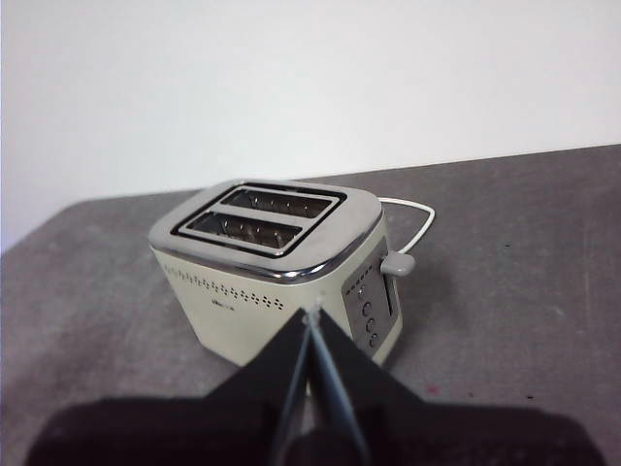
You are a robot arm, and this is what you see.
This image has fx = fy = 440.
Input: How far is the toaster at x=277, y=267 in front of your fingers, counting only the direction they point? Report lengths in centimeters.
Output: 22.1 cm.
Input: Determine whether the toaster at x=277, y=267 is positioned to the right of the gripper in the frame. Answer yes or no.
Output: No.
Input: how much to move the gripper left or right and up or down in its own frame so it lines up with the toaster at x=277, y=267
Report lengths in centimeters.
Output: Left by 3.5 cm, down by 9.1 cm.
